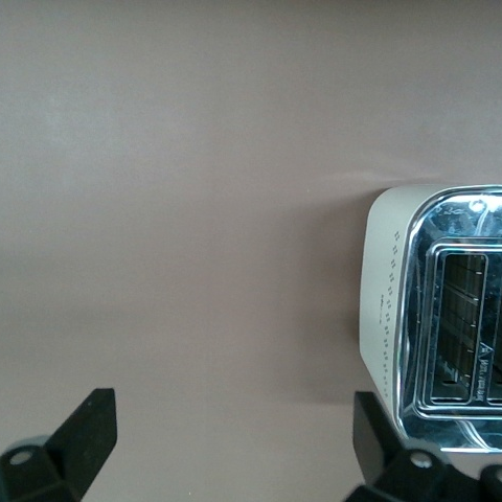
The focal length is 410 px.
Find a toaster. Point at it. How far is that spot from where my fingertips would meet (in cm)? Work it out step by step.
Where the fingertips would meet: at (238, 400), depth ≈ 16.4 cm
Toaster: at (470, 282), depth ≈ 36.1 cm
Ahead = object depth - fingertip depth = 36.1 - 16.4 = 19.7 cm
Right of the fingertips ≈ 19.4 cm
Down from the fingertips ≈ -3.3 cm
Distance = sqrt(ahead^2 + right^2 + down^2) = sqrt(19.7^2 + 19.4^2 + (-3.3)^2) = 27.8 cm
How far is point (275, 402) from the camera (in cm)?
56.0
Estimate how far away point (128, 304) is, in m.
0.539
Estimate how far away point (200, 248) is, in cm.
52.5
